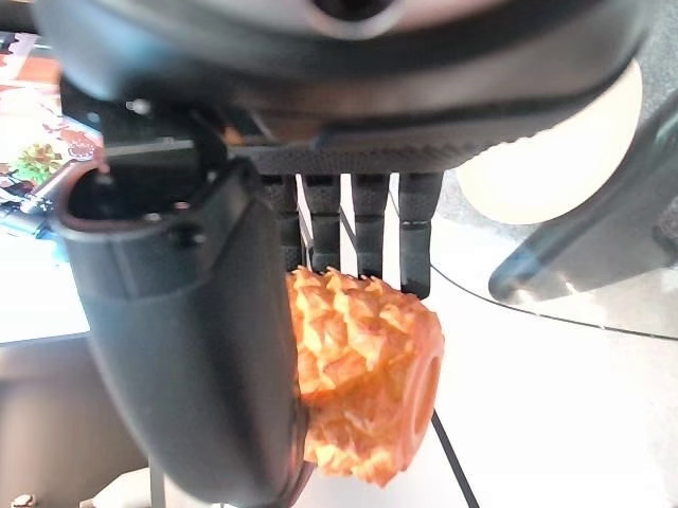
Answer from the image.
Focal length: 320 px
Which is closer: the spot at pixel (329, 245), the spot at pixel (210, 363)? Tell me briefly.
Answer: The spot at pixel (210, 363) is the nearer one.
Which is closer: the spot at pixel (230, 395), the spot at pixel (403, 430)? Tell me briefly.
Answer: The spot at pixel (230, 395) is the nearer one.
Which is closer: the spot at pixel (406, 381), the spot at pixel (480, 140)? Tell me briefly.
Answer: The spot at pixel (480, 140) is the nearer one.
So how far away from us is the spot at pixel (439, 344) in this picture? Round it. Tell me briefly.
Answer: I'd say 14cm.
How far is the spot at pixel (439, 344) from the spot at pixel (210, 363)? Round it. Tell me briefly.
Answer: About 11cm.
